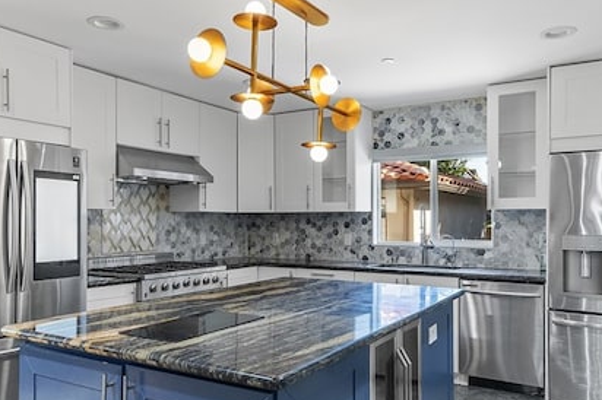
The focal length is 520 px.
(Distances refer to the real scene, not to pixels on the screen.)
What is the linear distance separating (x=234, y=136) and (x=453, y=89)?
7.14 ft

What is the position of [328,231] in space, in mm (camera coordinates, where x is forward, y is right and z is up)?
(5497, 294, -339)

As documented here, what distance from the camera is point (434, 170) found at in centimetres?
498

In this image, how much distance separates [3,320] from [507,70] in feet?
12.1

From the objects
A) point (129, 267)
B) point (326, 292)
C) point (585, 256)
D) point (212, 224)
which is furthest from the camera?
point (212, 224)

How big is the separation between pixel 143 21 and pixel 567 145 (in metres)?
2.92

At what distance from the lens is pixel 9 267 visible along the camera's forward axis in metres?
2.88

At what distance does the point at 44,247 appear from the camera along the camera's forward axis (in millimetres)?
3070

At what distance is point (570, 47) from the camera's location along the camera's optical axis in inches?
130

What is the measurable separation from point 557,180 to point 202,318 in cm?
274

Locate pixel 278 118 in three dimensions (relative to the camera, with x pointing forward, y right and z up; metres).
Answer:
(5.37, -0.23, 0.83)

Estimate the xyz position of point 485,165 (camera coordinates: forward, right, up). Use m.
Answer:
(4.71, 1.71, 0.31)

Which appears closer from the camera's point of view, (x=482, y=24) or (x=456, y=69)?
(x=482, y=24)

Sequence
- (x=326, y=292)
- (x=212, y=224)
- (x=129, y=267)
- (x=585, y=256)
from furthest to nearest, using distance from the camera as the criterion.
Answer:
1. (x=212, y=224)
2. (x=129, y=267)
3. (x=585, y=256)
4. (x=326, y=292)

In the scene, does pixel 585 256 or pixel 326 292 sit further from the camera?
pixel 585 256

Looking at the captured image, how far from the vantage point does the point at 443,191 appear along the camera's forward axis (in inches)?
195

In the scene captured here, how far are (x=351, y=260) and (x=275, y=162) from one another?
1285mm

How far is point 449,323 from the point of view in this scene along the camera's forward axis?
296 centimetres

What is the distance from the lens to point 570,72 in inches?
142

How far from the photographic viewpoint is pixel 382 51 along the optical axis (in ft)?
11.3

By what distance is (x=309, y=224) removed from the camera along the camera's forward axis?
221 inches

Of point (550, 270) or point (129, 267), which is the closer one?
point (550, 270)

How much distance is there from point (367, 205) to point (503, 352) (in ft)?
6.33
